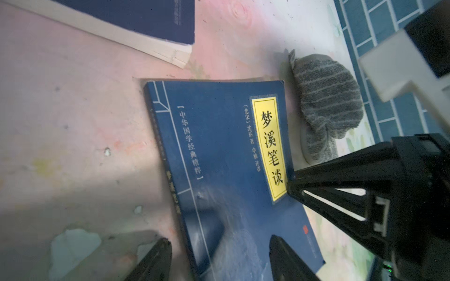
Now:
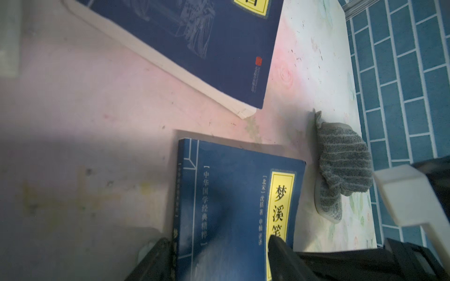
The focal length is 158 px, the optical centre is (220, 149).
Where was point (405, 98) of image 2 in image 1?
[398, 18]
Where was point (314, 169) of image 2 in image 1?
[297, 117]
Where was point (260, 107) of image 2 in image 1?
[192, 42]
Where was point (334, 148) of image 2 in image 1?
[312, 85]
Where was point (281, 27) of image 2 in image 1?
out of view
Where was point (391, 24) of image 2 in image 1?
out of view
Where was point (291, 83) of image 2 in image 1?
[250, 21]
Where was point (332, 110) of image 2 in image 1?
[312, 49]
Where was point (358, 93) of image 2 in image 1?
[344, 27]
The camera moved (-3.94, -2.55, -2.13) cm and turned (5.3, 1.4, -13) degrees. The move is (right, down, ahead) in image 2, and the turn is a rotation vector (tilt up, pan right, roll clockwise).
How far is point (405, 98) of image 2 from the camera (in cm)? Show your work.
Same point in image 1: (398, 18)
Lens distortion: small, but non-square pixels can throw off triangulation
Estimated depth ≈ 44.2 cm
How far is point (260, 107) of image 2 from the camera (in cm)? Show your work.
Same point in image 1: (192, 42)
Lens distortion: small, but non-square pixels can throw off triangulation
Estimated depth ≈ 12.8 cm
